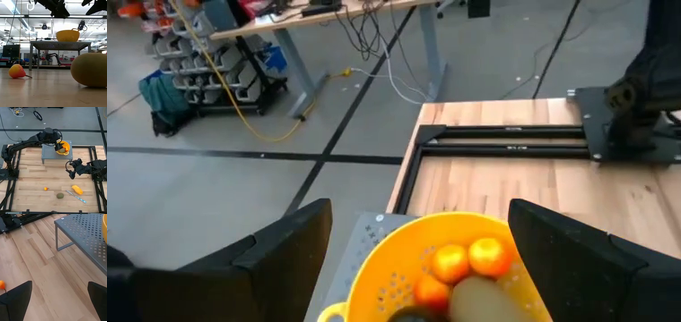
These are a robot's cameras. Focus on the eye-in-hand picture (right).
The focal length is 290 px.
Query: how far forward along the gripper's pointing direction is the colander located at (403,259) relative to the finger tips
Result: 10.7 centimeters
